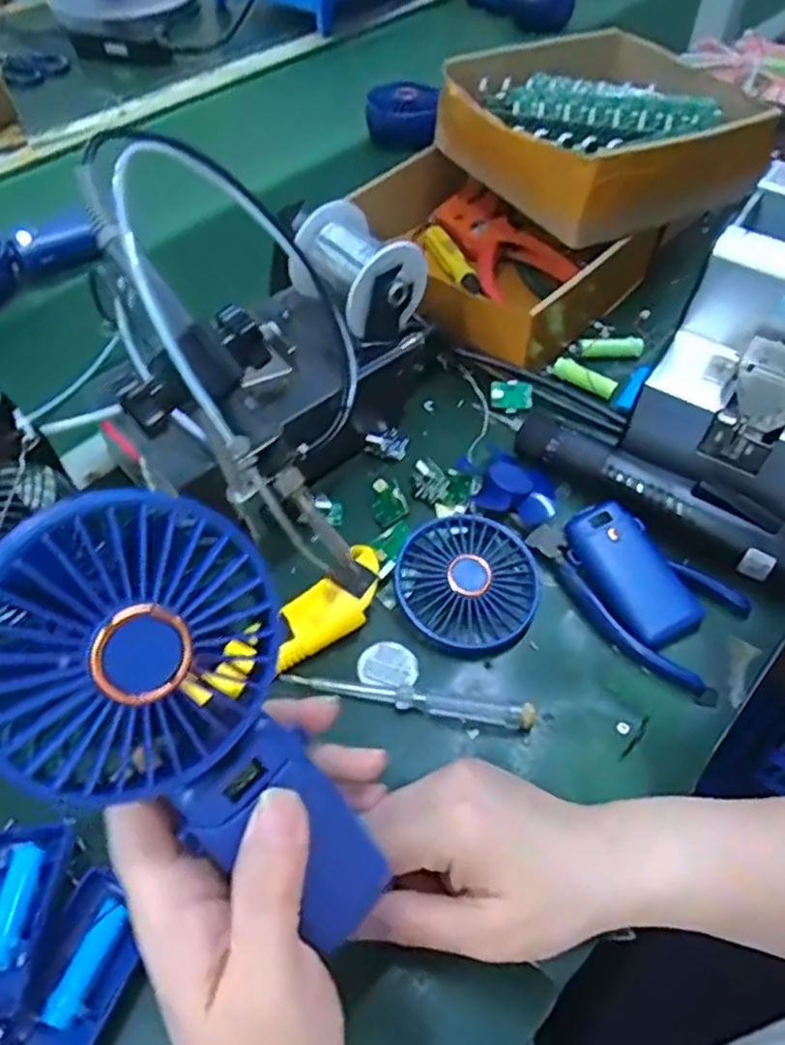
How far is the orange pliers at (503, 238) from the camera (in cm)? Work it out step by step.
Edges: (454, 193), (562, 283)
Real size across the line of sight ≈ 12.4 cm
Size in the image = √((562 − 454)² + (283 − 193)²) = 141 px
Focal length ≈ 720 px
Distance = focal length × real size / size in the image = 720 × 12.4 / 141 = 63.3 cm
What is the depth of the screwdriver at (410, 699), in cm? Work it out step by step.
Edges: (282, 681), (537, 715)
Real size across the line of sight ≈ 14.3 cm
Size in the image = √((537 − 282)² + (715 − 681)²) = 257 px
Distance = focal length × real size / size in the image = 720 × 14.3 / 257 = 40.1 cm
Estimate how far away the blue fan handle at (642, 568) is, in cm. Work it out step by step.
Edges: (582, 510), (678, 640)
Real size across the line of sight ≈ 9.9 cm
Size in the image = √((678 − 582)² + (640 − 510)²) = 162 px
Distance = focal length × real size / size in the image = 720 × 9.9 / 162 = 44.0 cm
